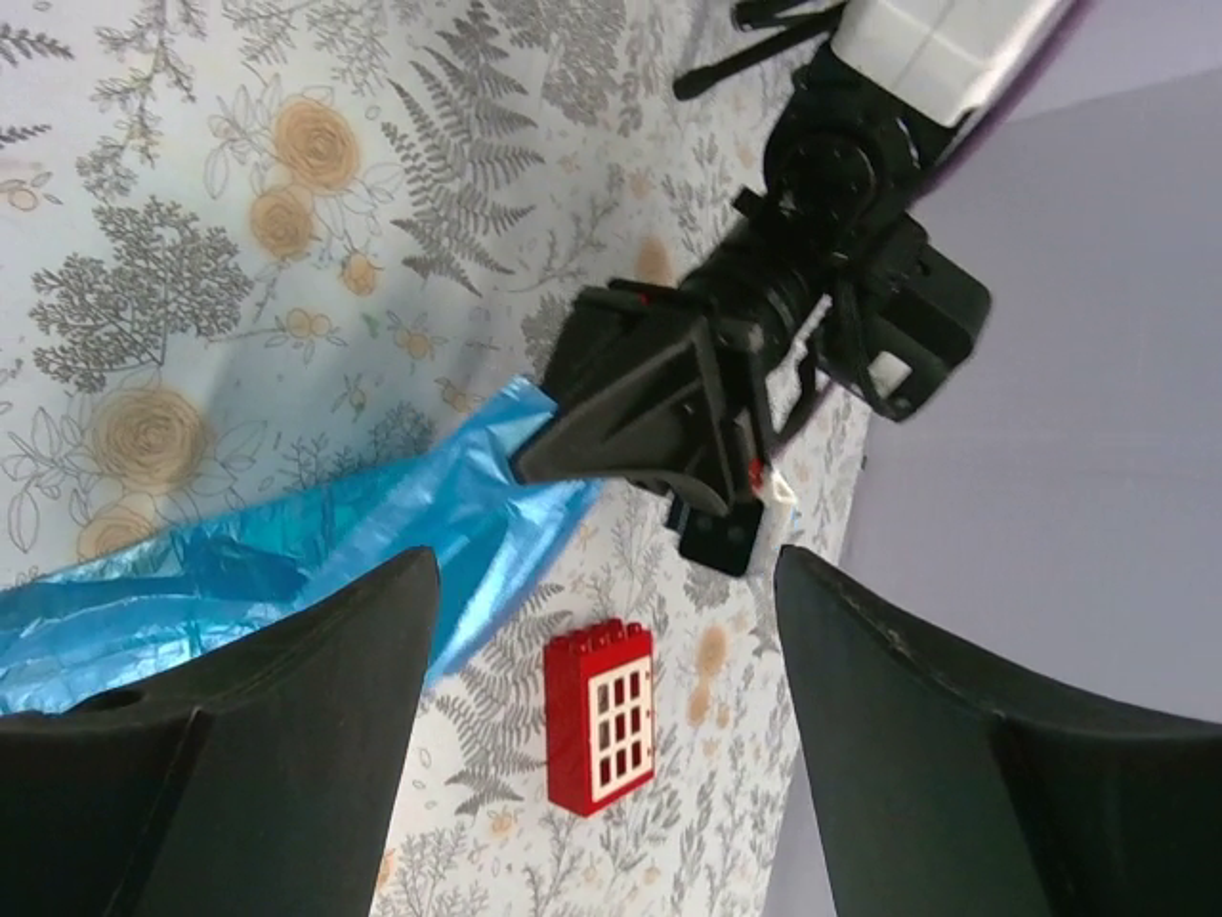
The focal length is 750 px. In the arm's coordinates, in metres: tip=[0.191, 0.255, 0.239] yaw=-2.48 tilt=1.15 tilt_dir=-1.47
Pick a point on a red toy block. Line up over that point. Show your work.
Red toy block: at (596, 667)
Spot straight below the gripper: (176, 519)
Error right in the picture ≈ 0.211 m
Error up in the picture ≈ -0.092 m
Picture right, in the arm's axes = (cos(yaw), sin(yaw)) = (cos(-2.48), sin(-2.48)) = (-0.789, -0.614)
Picture up, in the arm's axes = (-sin(yaw), cos(yaw)) = (0.614, -0.789)
Move = error right × picture right + error up × picture up = 0.211 × (-0.789, -0.614) + (-0.092) × (0.614, -0.789) = (-0.223, -0.057) m
New position = tip + move = (0.191, 0.255) + (-0.223, -0.057) = (-0.032, 0.198) m
Distance to move = √((-0.223)² + (-0.057)²) = 0.230 m
Lined up before the move (within 0.02 m)? 0.230 ≥ 0.02, so no
